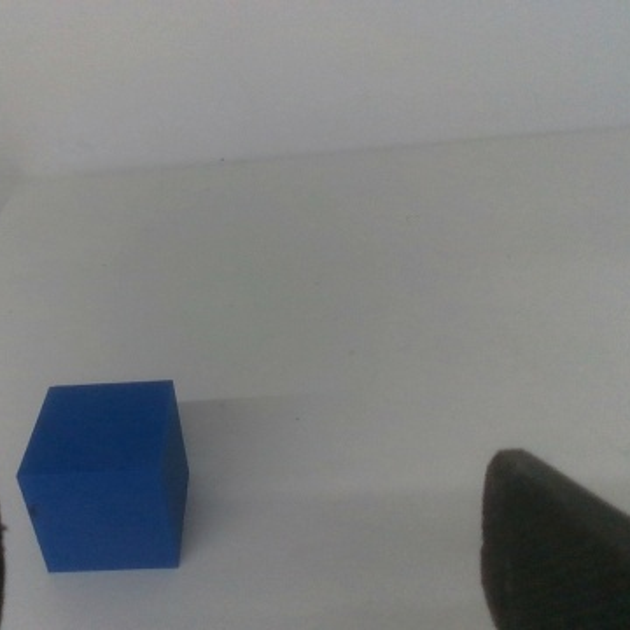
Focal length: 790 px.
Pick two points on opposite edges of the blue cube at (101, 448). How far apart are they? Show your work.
True size ≈ 6.5 cm
Endpoints: (99, 383), (107, 568)
Apparent size = √((107 - 99)² + (568 - 383)²) = 185 px
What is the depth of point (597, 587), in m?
0.09
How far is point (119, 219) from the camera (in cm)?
53.6
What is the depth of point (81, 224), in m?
0.54
